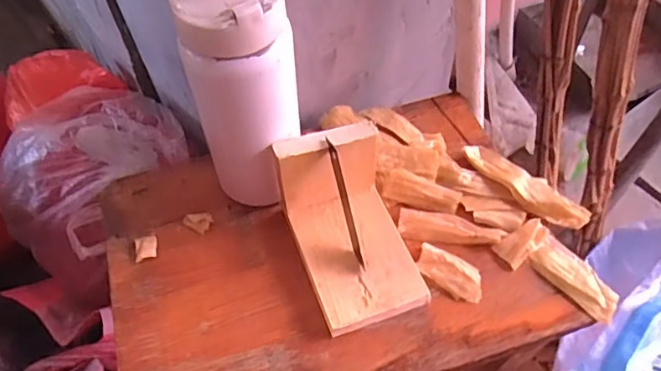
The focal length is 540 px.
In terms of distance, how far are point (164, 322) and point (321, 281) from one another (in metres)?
0.119

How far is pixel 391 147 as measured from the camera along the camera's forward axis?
0.462 metres

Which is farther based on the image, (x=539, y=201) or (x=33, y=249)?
(x=33, y=249)

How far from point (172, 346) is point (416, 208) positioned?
0.216 metres

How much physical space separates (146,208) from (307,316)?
0.168 metres

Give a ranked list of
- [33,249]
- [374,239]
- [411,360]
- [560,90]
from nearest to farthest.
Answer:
[411,360], [374,239], [33,249], [560,90]

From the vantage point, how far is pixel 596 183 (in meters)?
0.742

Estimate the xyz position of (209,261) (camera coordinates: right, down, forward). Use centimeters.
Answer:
(-9.7, 6.1, 42.5)

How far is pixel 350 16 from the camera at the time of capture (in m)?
0.460

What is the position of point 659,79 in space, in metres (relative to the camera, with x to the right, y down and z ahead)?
(0.620, -0.199, 1.044)

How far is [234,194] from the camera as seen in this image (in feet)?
1.463

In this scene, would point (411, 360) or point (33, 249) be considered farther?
point (33, 249)

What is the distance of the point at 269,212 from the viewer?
444 mm

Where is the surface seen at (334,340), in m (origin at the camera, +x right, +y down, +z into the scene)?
(0.003, 0.110, 0.382)

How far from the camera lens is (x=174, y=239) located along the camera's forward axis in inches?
16.97

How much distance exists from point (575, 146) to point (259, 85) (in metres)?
0.728

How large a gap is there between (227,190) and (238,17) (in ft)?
0.600

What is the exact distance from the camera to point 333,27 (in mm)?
457

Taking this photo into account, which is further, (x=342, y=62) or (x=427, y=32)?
(x=427, y=32)

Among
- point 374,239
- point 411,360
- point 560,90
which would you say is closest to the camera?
point 411,360

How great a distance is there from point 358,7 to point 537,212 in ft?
0.734

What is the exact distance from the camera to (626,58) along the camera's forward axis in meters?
0.649

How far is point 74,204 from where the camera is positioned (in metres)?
0.578
